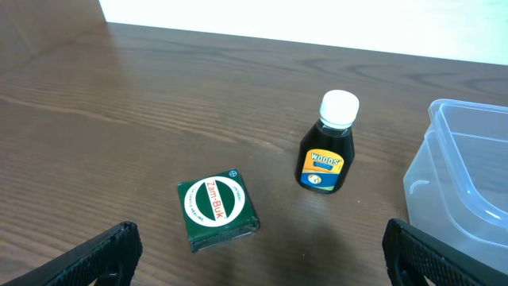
Measured across, the white cap comes to 2.9cm.
